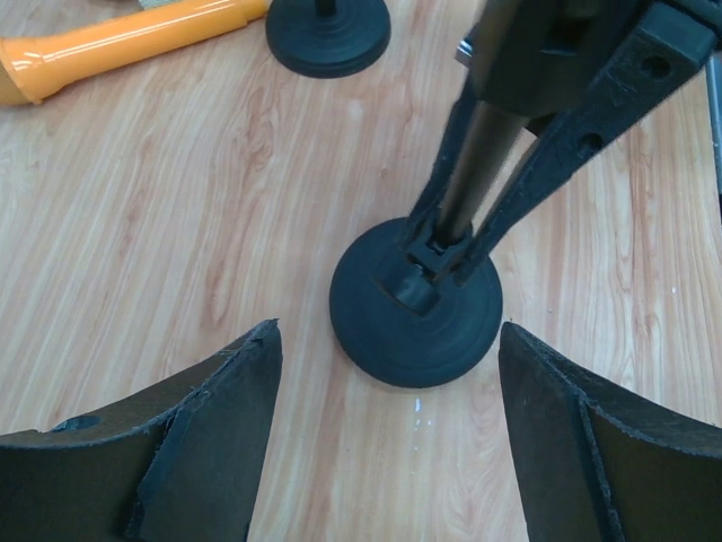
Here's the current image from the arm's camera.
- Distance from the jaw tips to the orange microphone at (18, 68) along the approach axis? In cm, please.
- 26.9 cm.
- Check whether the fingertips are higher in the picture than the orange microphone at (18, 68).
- No.
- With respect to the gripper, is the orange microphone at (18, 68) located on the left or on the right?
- Left.
